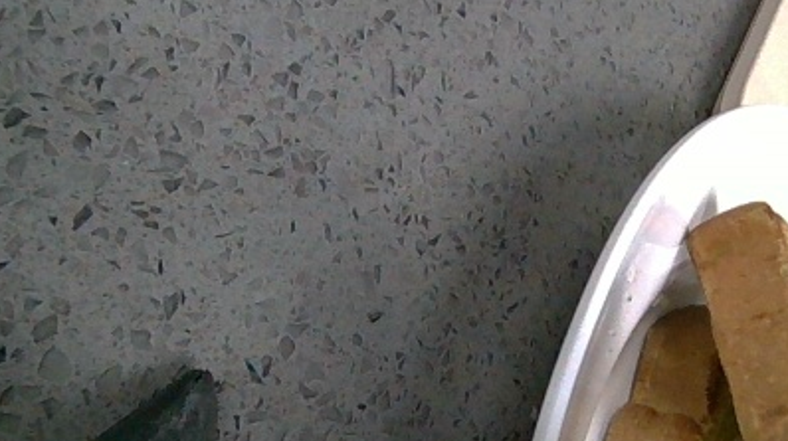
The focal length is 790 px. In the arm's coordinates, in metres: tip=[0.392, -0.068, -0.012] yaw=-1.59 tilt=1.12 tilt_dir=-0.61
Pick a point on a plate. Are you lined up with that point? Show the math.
Plate: pixel (767, 151)
Where the gripper would land if lowered straight down: (359, 422)
Offset right in the picture ≈ 0.075 m
Offset up in the picture ≈ 0.063 m
Picture right, in the arm's axes = (cos(yaw), sin(yaw)) = (cos(-1.59), sin(-1.59)) = (-0.019, -1.000)
Picture up, in the arm's axes = (-sin(yaw), cos(yaw)) = (1.000, -0.019)
Move = offset right × picture right + offset up × picture up = 0.075 × (-0.019, -1.000) + 0.063 × (1.000, -0.019) = (0.062, -0.076) m
Goal = tip + move = (0.392, -0.068) + (0.062, -0.076) = (0.454, -0.144) m
Distance to move = √(0.062² + (-0.076)²) = 0.098 m
Lined up (within 0.02 m)? 0.098 ≥ 0.02, so no
